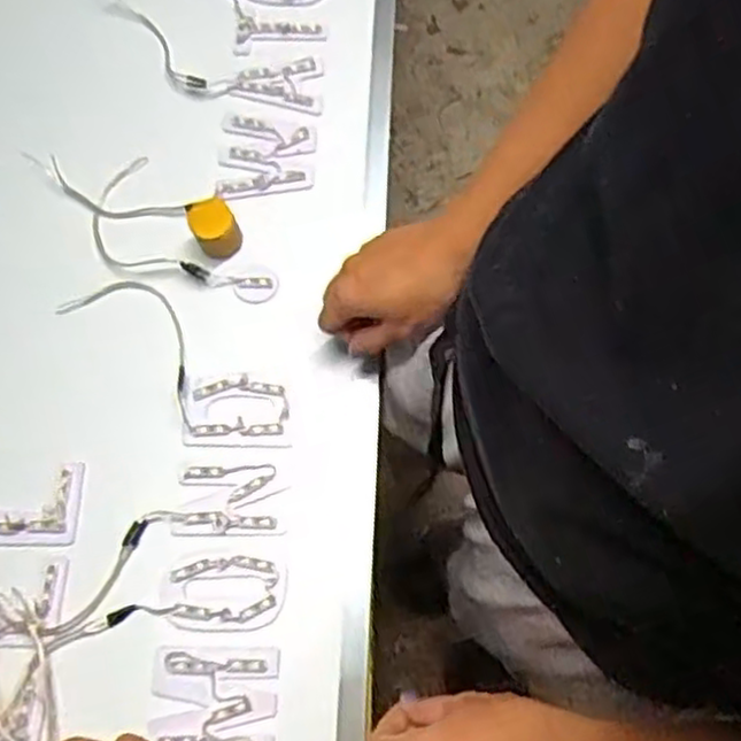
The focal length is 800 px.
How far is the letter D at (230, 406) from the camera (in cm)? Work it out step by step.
Endpoints: (183, 410), (290, 410)
Real size ≈ 8.0 cm
Size in pixels = 290 - 183 = 107 px
Distance = focal length · real size / size in pixels = 800 · 8.0 / 107 = 59.8 cm
